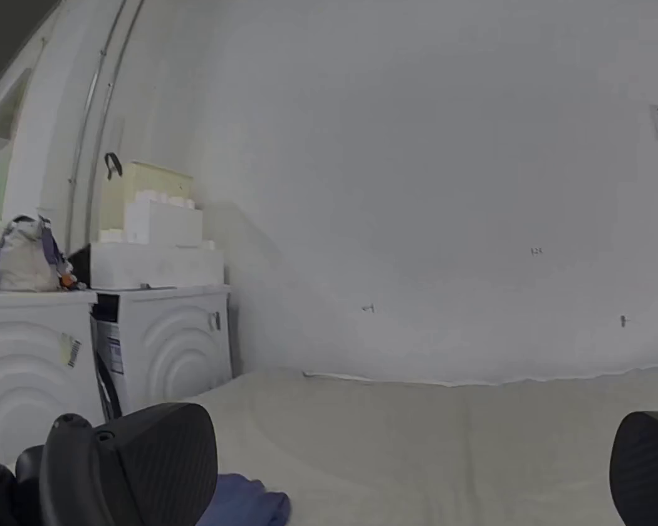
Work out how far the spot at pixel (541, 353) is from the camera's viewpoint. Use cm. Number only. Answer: 109.4
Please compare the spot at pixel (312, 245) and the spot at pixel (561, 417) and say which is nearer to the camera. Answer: spot at pixel (561, 417)
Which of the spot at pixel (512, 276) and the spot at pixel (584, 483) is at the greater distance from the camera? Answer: spot at pixel (512, 276)
